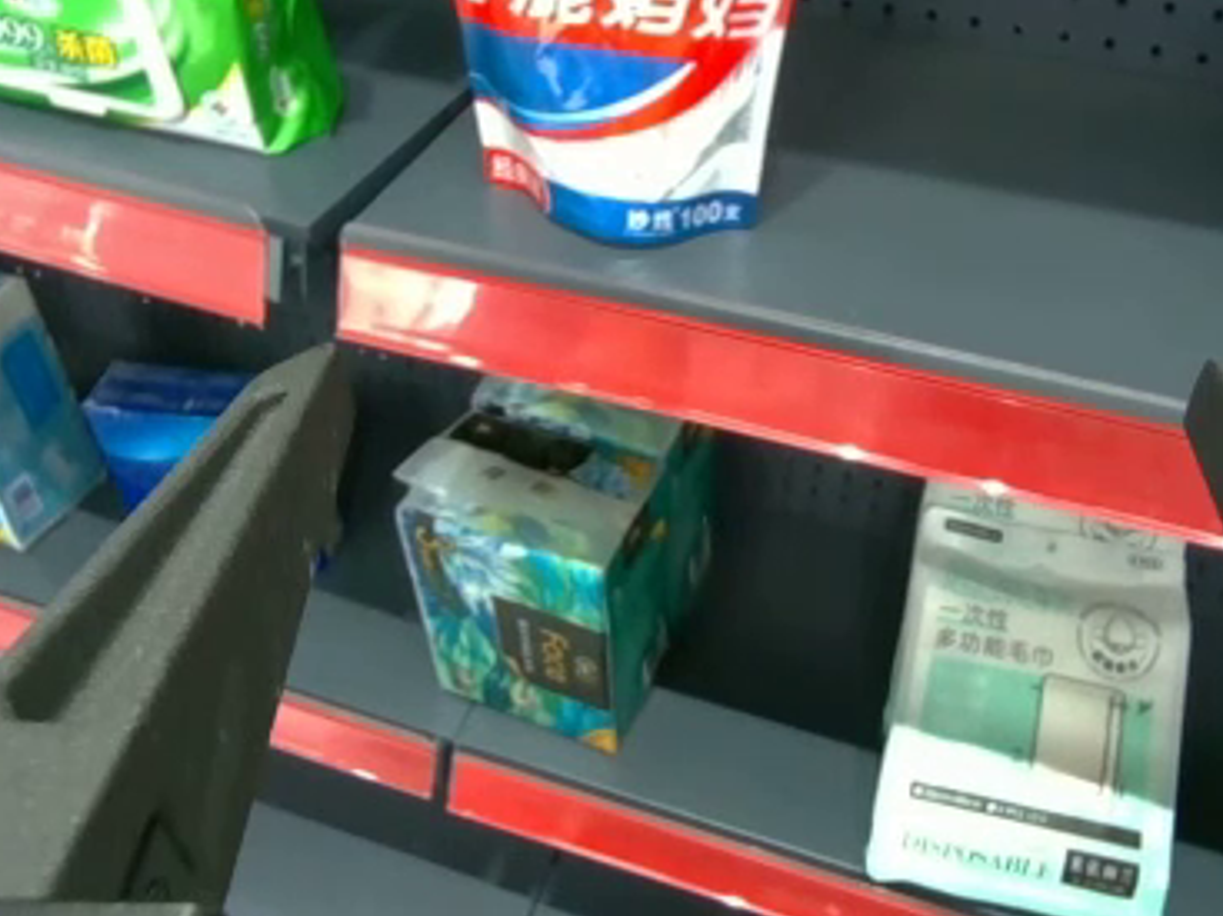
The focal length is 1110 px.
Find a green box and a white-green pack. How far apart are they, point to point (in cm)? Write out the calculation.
Green box: at (548, 557), depth ~ 57.7 cm
White-green pack: at (1031, 707), depth ~ 65.0 cm
Gap in the image plane ~ 29.2 cm
Depth gap = 65.0 - 57.7 = 7.3 cm
Straight-line distance = sqrt(gap in the image plane**2 + depth gap**2) = sqrt(29.2**2 + 7.3**2) = 30.1 cm
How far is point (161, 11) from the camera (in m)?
0.429
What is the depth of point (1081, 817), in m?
0.628
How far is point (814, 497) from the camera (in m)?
0.837
